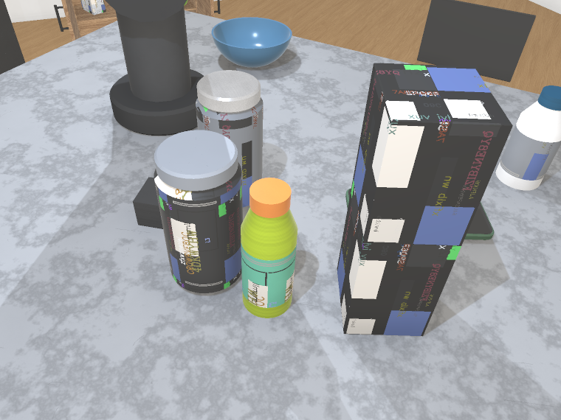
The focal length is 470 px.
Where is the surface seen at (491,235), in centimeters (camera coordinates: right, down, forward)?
(21.6, 2.6, 48.4)

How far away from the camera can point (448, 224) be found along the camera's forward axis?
311 mm

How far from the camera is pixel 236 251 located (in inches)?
15.95

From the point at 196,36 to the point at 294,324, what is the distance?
2.049 feet

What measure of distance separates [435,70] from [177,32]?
0.36m

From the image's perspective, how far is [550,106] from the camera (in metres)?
0.49

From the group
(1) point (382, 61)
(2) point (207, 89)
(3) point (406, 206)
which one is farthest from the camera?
(1) point (382, 61)

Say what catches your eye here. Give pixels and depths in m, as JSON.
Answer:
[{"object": "bowl", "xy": [252, 37], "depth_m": 0.807}, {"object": "box", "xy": [414, 192], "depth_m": 0.293}, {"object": "bottle", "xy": [268, 249], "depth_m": 0.349}, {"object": "jar", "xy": [201, 208], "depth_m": 0.350}]

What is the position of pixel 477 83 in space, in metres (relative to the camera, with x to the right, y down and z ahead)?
(0.122, -0.079, 0.295)

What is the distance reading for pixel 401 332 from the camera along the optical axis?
39.5 cm

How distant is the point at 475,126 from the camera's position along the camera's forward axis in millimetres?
261

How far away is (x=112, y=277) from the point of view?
1.423 ft

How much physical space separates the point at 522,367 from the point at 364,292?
0.15 m

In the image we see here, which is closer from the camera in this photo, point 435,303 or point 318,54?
point 435,303

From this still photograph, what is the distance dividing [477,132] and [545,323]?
24.0 cm

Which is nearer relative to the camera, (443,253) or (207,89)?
(443,253)

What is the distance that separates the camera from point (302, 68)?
30.16 inches

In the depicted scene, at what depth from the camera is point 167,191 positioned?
34.8 centimetres
